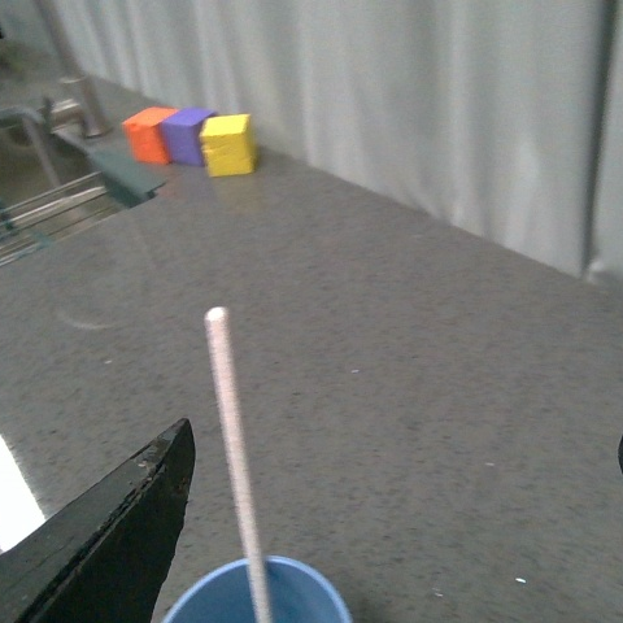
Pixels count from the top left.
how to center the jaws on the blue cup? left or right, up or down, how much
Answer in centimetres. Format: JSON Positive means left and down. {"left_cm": 3.0, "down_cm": 14.8}
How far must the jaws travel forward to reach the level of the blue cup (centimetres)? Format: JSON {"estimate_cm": 5.6}
